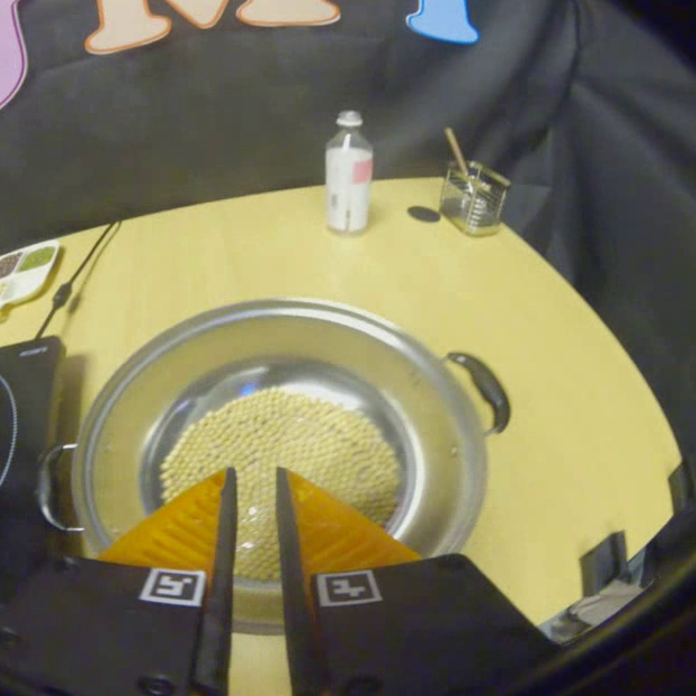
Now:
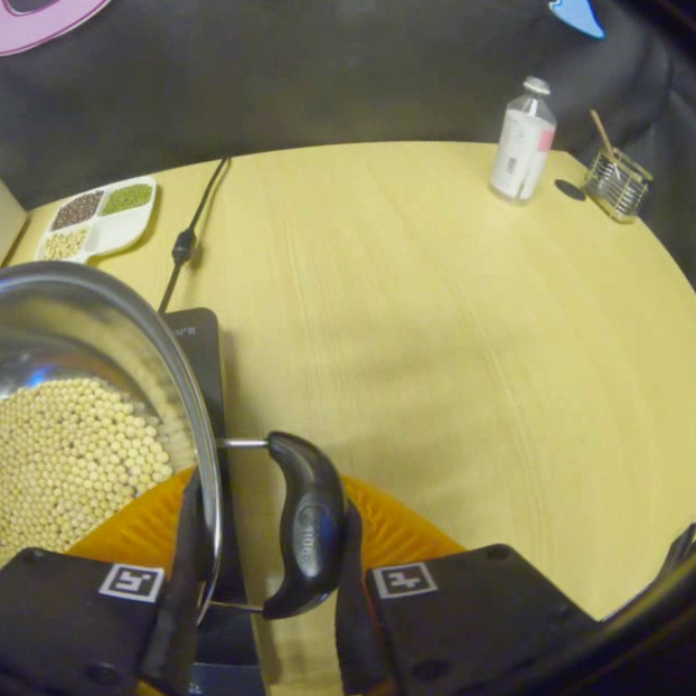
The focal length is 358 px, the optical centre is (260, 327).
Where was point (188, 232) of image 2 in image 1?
[67, 284]
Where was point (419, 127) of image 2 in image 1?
[279, 176]
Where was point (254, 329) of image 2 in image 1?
[100, 354]
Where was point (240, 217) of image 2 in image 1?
[112, 270]
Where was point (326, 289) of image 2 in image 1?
[156, 322]
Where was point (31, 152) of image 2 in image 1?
out of view
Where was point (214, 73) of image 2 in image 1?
[99, 150]
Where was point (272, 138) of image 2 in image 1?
[151, 200]
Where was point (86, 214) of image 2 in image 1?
[7, 271]
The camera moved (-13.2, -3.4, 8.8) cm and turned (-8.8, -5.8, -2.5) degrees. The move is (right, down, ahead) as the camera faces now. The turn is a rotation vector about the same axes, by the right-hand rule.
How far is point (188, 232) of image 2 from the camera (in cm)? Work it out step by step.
In image 1: (67, 284)
Lens distortion: too large to triangulate
Depth by eye ≈ 33.0 cm
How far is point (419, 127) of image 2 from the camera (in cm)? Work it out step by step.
In image 1: (279, 176)
Lens distortion: too large to triangulate
Depth by eye ≈ 40.8 cm
